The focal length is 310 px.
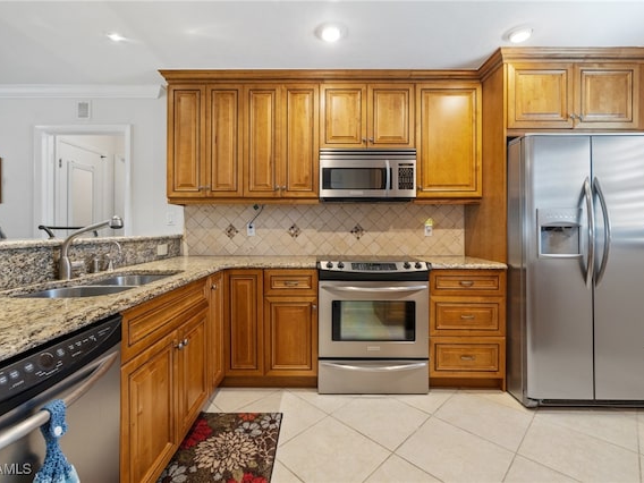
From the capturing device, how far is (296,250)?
2.87 metres

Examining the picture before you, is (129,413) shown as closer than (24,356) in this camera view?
No

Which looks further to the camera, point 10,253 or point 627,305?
point 627,305

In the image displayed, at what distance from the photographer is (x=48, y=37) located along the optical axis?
6.89ft

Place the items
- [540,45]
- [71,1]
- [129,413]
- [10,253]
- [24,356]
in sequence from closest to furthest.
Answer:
[24,356]
[129,413]
[10,253]
[71,1]
[540,45]

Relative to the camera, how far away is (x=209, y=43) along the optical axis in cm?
212

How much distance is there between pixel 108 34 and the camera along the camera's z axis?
6.74 ft

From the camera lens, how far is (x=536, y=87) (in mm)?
2261

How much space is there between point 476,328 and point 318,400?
48.6 inches

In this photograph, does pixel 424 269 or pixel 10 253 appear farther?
pixel 424 269

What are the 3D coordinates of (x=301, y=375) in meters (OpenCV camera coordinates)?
(-0.15, 0.98, 2.24)

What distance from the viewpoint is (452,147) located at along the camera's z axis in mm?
2541

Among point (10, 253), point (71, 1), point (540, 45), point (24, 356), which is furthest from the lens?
point (540, 45)

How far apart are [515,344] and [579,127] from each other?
1624mm

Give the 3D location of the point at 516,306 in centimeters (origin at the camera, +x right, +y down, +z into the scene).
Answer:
(132, 45, 213)

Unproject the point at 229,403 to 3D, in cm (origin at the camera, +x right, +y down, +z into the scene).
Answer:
(-63, 109, 207)

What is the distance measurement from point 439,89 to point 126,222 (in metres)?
3.02

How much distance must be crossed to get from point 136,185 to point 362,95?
87.6 inches

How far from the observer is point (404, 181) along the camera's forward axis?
8.18 feet

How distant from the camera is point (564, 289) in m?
2.02

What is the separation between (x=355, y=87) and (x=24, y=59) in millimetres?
2654

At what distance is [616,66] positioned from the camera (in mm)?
2265

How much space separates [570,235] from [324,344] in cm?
178
